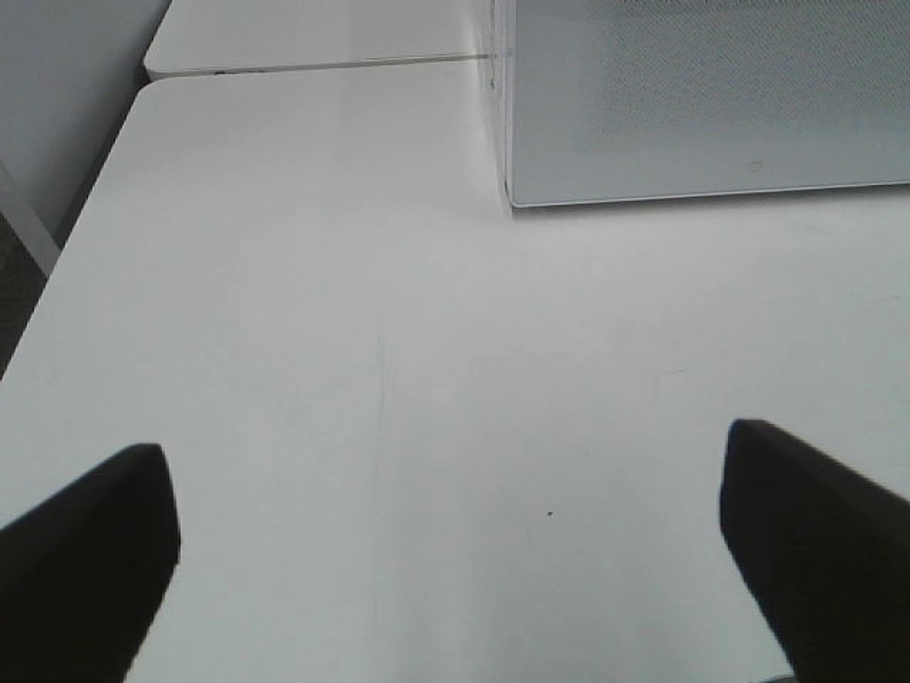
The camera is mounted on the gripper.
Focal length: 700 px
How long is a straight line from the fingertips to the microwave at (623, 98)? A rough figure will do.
About 39 cm from the microwave at (623, 98).

